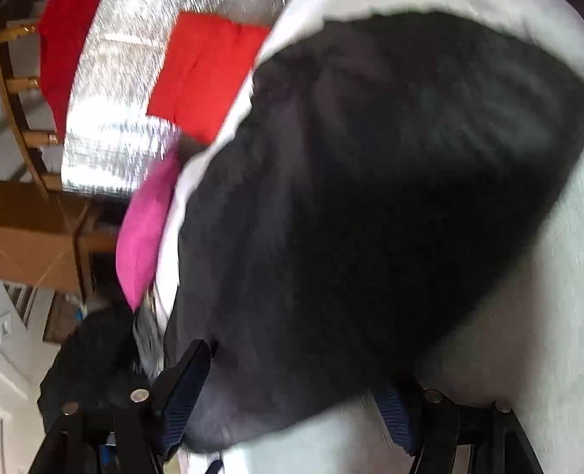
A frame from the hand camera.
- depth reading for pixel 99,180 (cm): 85.4
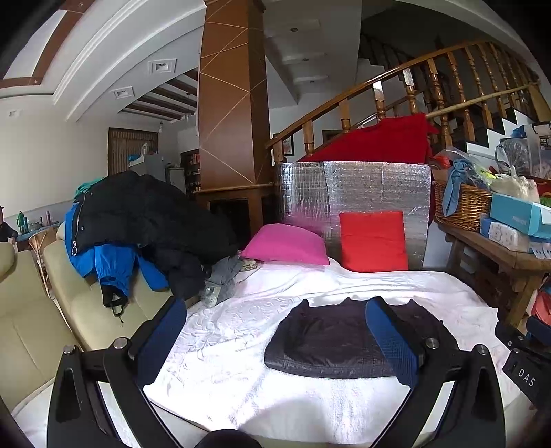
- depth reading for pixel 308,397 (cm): 38.0
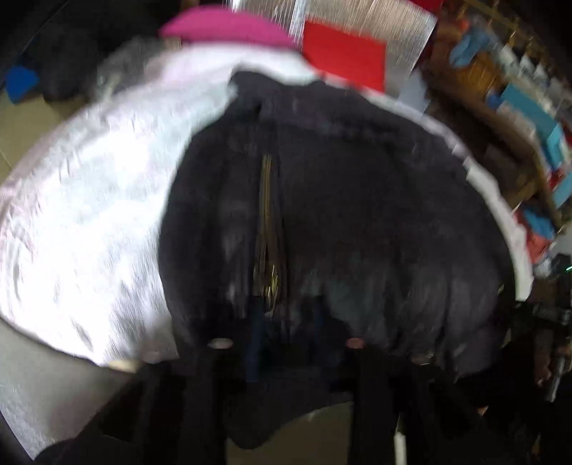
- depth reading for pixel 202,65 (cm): 42.7
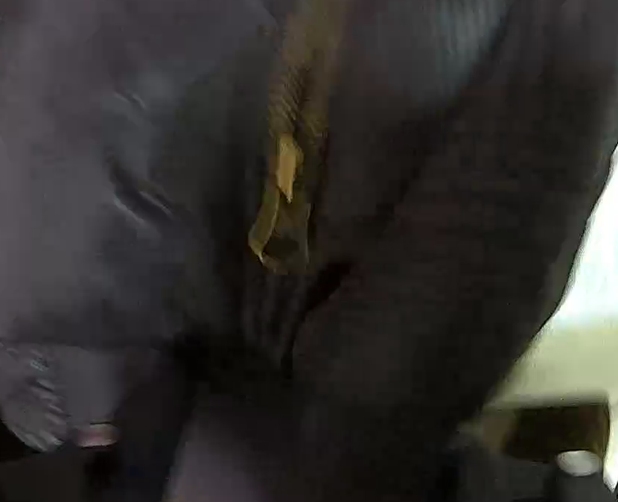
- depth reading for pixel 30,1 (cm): 17.9
